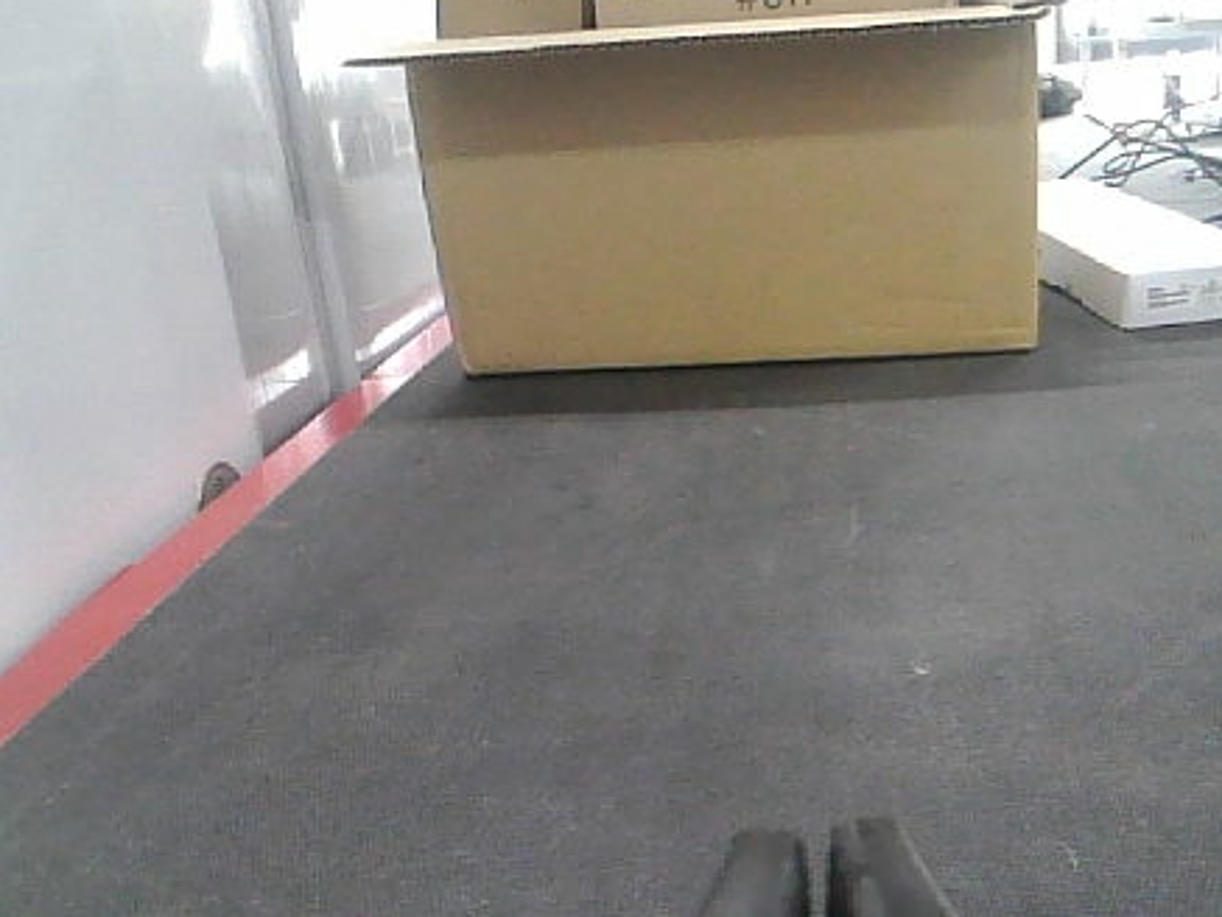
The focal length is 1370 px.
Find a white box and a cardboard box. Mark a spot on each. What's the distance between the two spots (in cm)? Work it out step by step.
White box: at (1147, 266), depth ≈ 110.8 cm
Cardboard box: at (745, 191), depth ≈ 103.9 cm
Offset across the image ≈ 32.4 cm
Depth offset = 110.8 - 103.9 = 6.9 cm
Straight-line distance = √(offset across the image² + depth offset²) = √(32.4² + 6.9²) = 33.1 cm
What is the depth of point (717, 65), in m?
1.002
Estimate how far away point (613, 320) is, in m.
1.085
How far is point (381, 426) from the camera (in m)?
0.993
